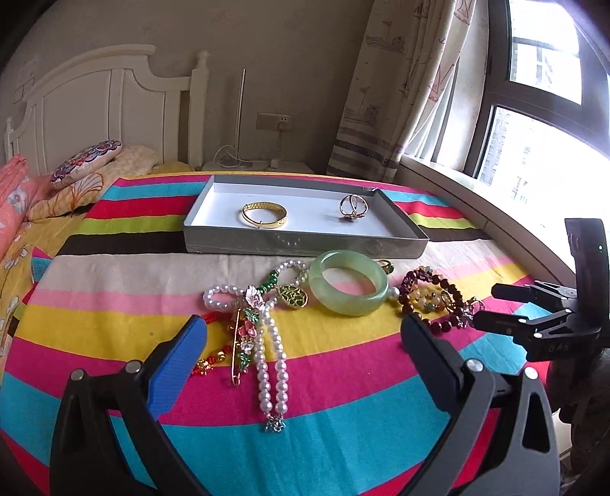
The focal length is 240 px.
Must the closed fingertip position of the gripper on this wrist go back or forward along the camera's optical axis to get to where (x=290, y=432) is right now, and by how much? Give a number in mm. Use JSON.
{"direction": "back", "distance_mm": 18}

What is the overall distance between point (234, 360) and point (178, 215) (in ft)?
0.78

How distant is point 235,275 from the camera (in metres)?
0.22

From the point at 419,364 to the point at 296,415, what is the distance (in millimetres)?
86

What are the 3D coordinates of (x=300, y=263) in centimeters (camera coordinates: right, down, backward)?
(-0.4, 1.2, -24.2)

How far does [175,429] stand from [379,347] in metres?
0.16

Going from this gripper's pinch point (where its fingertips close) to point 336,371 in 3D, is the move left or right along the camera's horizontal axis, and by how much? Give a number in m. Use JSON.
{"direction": "right", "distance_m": 0.024}

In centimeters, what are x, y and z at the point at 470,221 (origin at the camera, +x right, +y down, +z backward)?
(42.5, -7.7, -48.9)

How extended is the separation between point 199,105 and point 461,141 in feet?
3.92

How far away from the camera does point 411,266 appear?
278 millimetres

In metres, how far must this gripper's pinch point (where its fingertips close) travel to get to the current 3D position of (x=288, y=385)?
0.06

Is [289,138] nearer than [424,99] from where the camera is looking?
No

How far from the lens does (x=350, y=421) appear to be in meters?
0.12

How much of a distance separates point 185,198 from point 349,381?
0.35 meters

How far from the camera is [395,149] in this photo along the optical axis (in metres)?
0.69

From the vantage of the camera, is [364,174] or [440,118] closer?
[440,118]

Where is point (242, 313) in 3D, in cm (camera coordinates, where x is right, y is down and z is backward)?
(-4.4, 4.5, -16.1)

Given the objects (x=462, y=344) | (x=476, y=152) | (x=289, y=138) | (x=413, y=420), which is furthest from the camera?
(x=289, y=138)

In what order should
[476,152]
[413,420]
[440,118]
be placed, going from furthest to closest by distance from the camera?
[476,152] → [440,118] → [413,420]

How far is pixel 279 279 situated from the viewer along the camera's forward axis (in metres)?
0.23

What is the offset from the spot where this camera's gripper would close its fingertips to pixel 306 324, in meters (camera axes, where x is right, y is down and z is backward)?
(0.002, 0.025, -0.055)

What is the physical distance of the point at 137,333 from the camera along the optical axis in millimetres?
143

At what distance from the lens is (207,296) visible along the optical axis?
0.18m

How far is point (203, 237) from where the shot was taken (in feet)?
0.73

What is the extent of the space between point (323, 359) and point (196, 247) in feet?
0.55

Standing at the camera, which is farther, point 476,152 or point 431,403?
point 476,152

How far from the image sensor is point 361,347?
0.569 feet
